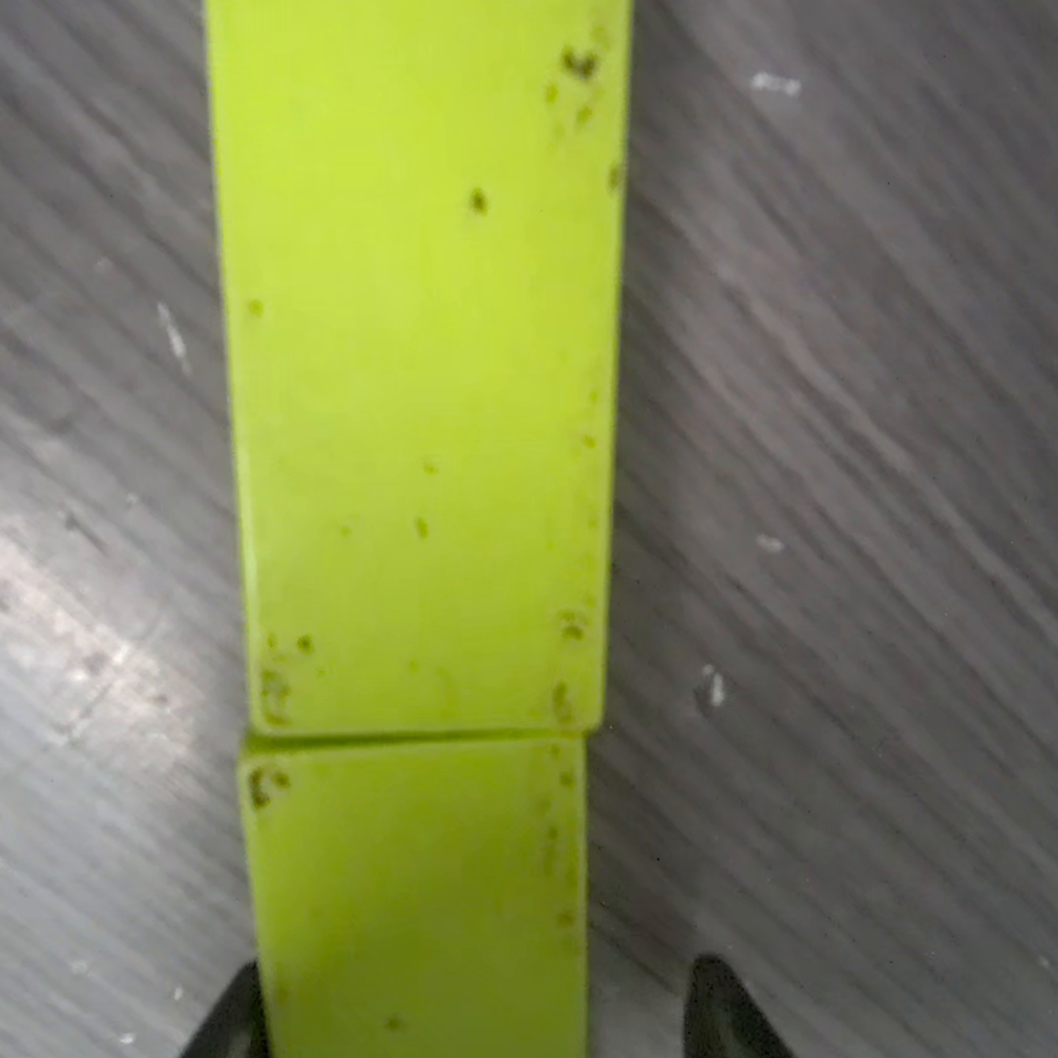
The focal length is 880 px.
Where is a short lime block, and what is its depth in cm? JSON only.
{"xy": [424, 900], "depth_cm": 7.6}
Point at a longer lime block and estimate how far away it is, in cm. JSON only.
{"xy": [417, 283], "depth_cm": 6.5}
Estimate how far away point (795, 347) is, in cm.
8.2
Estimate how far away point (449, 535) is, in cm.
6.9
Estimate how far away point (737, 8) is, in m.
0.075
